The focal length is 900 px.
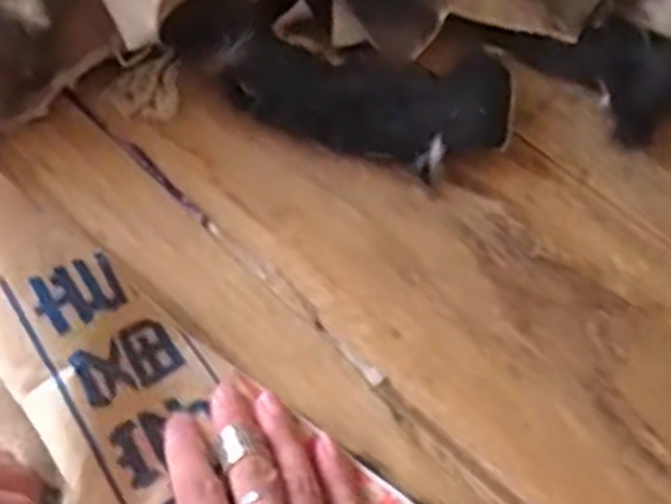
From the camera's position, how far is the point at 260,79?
49.3cm

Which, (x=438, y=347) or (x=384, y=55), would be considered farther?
(x=384, y=55)

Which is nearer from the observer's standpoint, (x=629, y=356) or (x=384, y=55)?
(x=629, y=356)

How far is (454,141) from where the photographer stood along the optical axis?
1.597 ft

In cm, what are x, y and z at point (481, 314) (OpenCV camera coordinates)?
(7.3, 3.1, 45.3)

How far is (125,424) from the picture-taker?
1.310ft

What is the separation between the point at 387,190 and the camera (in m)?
0.483

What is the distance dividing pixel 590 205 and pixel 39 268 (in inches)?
11.25

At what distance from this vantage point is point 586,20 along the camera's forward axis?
540 millimetres

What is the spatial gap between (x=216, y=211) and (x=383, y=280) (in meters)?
0.095

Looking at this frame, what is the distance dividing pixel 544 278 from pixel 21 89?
293 millimetres

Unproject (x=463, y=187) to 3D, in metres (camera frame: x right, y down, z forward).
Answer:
(0.068, -0.035, 0.486)

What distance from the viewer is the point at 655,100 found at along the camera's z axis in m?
0.515

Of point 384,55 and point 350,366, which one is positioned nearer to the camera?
point 350,366

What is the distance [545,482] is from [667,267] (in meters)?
0.139

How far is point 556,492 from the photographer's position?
413 mm

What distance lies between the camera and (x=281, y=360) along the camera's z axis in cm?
44.1

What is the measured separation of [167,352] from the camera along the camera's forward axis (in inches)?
16.73

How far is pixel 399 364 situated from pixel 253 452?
9.1cm

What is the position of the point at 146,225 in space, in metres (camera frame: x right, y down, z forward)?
(-0.098, -0.014, 0.467)

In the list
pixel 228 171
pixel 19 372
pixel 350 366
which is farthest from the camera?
pixel 228 171

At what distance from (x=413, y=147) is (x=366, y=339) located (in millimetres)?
108

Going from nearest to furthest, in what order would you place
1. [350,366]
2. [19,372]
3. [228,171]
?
1. [19,372]
2. [350,366]
3. [228,171]
